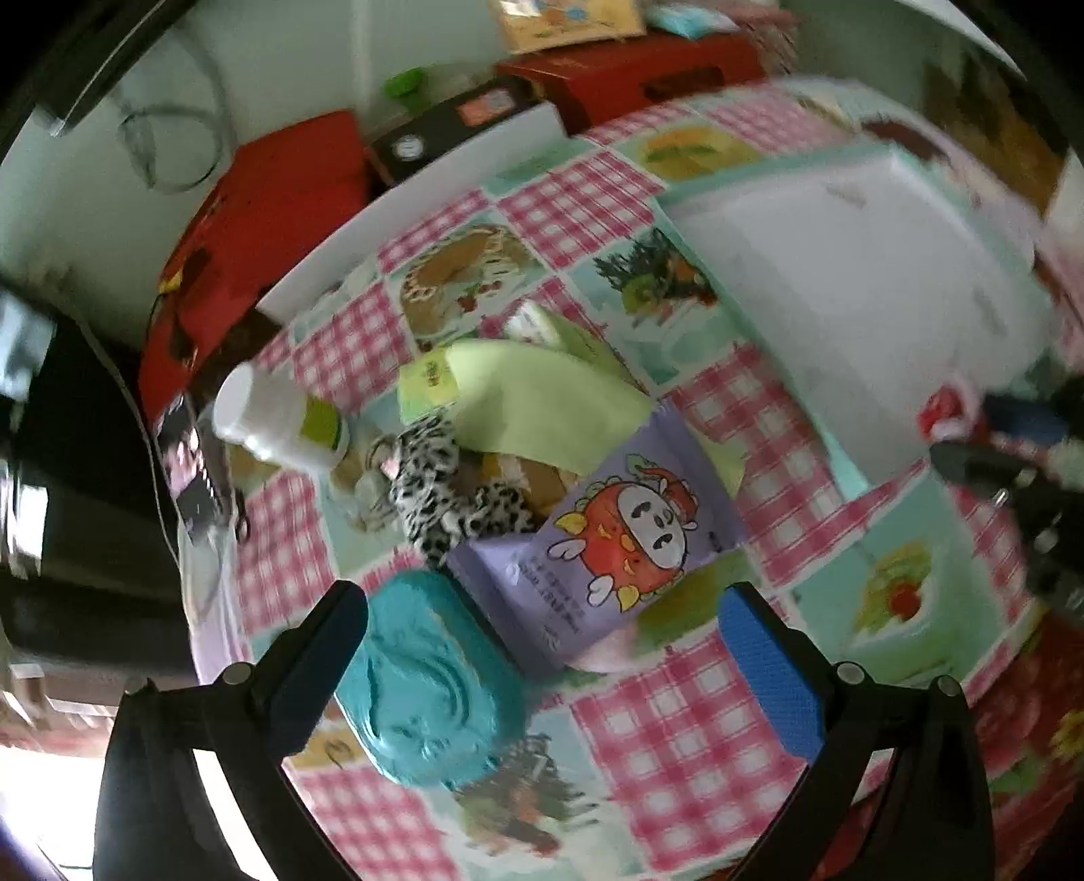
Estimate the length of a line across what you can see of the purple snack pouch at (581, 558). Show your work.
Physical size ≈ 9.3 cm
Edges: (510, 610), (712, 466)
Apparent size = √((712 - 510)² + (610 - 466)²) = 248 px
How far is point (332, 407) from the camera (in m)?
0.287
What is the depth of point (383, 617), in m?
0.148
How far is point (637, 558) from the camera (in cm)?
13.8
